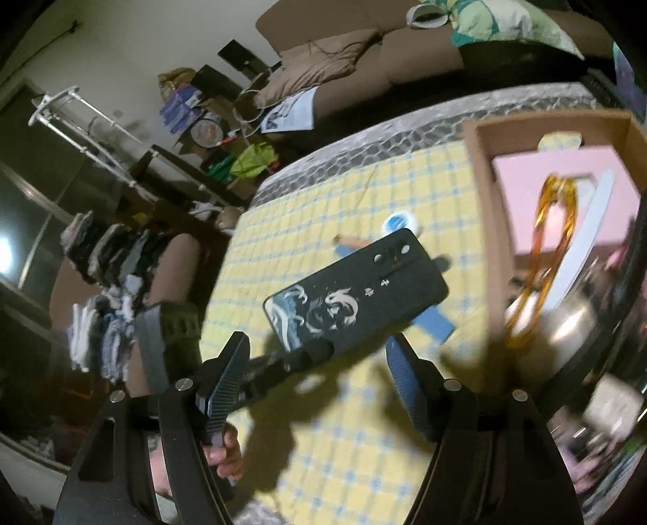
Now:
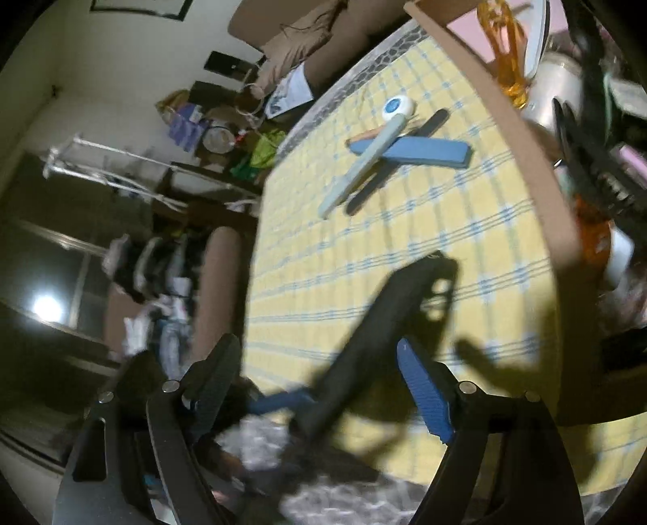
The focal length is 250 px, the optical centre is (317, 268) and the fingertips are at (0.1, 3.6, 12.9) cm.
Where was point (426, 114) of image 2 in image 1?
[426, 250]
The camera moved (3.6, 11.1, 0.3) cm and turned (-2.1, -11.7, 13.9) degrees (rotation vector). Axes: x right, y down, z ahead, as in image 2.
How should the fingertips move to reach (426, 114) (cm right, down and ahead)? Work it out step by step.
Same point in image 1: (426, 250)
Lens distortion: too large to triangulate
Depth by eye ~ 22.1 cm
Right of the camera ~ 12.1 cm
Down from the camera ~ -17.2 cm
From the fingertips = (right, down, depth) - fingertips = (12.1, -17.2, 22.1) - (0.1, 3.6, 12.9) = (12.0, -20.8, 9.2) cm
Would closing now pinch that exact spot? no
